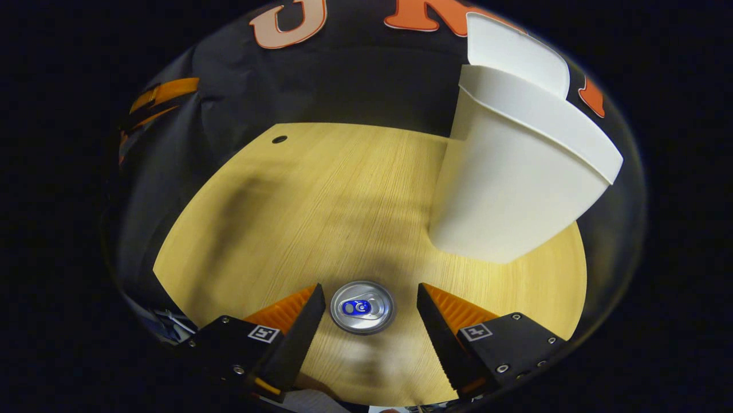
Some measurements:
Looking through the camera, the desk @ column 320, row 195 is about 34.0 cm away.
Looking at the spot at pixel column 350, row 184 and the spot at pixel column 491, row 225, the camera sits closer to the spot at pixel column 491, row 225.
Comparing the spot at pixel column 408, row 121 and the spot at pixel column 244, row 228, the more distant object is the spot at pixel column 408, row 121.
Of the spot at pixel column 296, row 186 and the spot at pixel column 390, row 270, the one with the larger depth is the spot at pixel column 296, row 186.
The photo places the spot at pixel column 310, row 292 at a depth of 13.1 cm.
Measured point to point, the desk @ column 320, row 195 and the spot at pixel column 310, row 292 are 24.0 cm apart.
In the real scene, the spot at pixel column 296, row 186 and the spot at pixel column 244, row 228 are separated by 14.4 cm, point to point.
